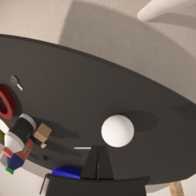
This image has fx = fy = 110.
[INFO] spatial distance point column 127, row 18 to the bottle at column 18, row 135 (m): 0.883
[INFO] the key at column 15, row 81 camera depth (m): 0.217
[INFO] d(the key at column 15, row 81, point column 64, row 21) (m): 0.720
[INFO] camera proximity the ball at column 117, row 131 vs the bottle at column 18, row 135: ball
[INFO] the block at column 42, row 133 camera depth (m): 0.260
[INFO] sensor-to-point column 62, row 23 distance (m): 0.687
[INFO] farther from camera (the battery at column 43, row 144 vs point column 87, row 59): battery at column 43, row 144
